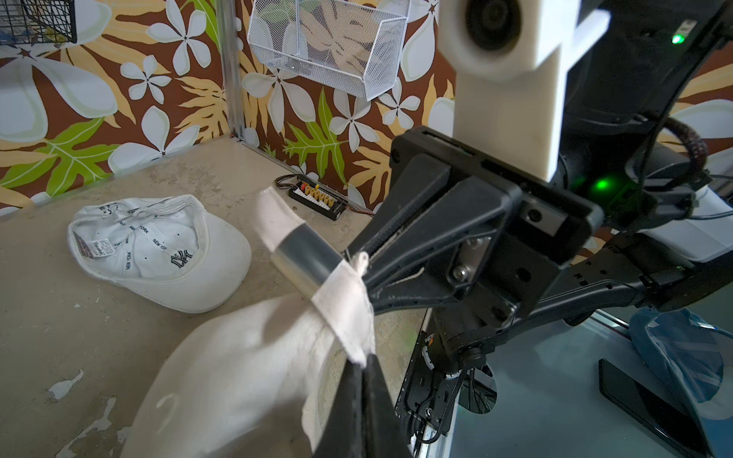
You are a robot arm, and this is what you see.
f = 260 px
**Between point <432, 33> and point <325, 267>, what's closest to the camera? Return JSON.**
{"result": "point <325, 267>"}

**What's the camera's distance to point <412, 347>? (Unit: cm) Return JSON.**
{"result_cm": 46}

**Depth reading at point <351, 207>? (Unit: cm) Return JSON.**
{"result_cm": 68}

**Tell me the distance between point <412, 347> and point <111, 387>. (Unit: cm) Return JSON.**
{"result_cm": 43}

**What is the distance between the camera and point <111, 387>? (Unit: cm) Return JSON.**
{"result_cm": 32}

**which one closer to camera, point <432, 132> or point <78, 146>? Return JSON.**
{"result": "point <432, 132>"}

